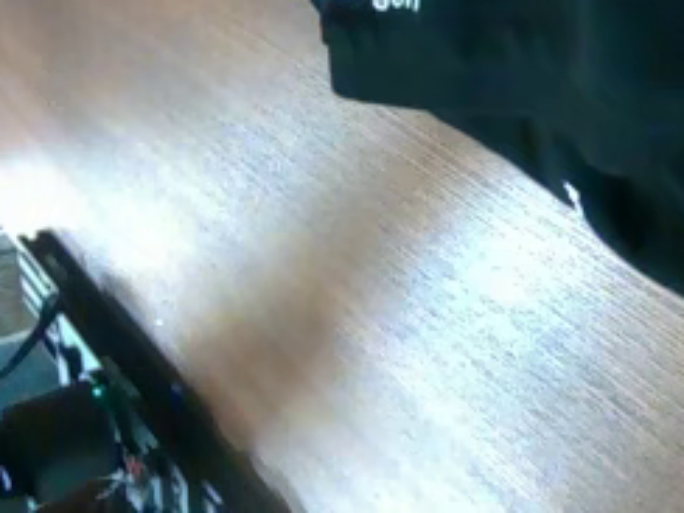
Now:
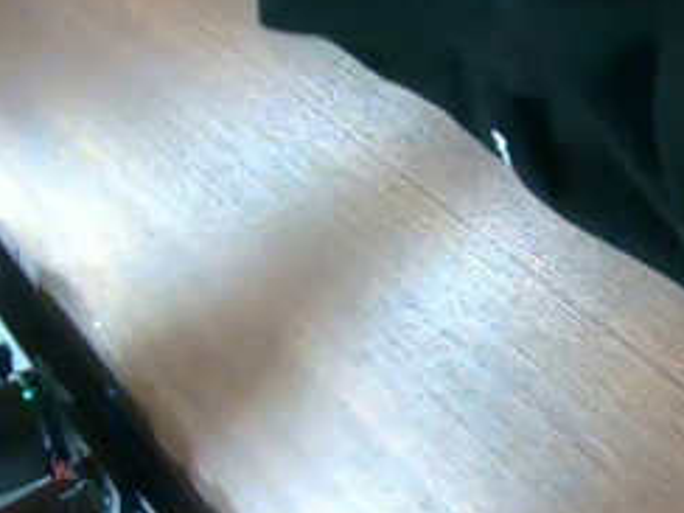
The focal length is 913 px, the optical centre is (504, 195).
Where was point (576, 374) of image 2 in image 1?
[607, 328]
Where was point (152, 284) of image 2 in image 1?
[207, 277]
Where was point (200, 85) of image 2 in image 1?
[240, 79]
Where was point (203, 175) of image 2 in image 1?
[248, 166]
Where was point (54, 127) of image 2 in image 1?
[109, 133]
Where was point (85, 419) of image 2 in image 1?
[152, 412]
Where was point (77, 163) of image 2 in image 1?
[131, 167]
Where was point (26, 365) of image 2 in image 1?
[95, 365]
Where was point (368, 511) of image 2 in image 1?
[420, 482]
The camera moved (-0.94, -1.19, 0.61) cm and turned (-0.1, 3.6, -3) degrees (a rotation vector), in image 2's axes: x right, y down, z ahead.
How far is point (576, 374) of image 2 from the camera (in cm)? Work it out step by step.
In image 1: (607, 328)
Lens distortion: small
Corrected for the turn = (607, 328) rotated by (0.1, -3.6, 3) degrees = (542, 329)
Parallax in y = 329 - 374 = -45 px
Pixels from centre = 329 - 195 = 134 px
Depth = (focal length * move down - pixels from centre * move ahead) / parallax = (913 * (-1.19) - 134 * 0.61) / (-45) = (-1086.47 - 81.74) / (-45) = -1168.21 / (-45) = 26.0 cm
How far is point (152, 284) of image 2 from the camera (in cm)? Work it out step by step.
In image 1: (207, 277)
Lens distortion: small
Corrected for the turn = (207, 277) rotated by (0.1, -3.6, 3) degrees = (138, 260)
Parallax in y = 260 - 284 = -24 px
Pixels from centre = 260 - 195 = 65 px
Depth = (focal length * move down - pixels from centre * move ahead) / parallax = (913 * (-1.19) - 65 * 0.61) / (-24) = (-1086.47 - 39.65) / (-24) = -1126.12 / (-24) = 46.9 cm
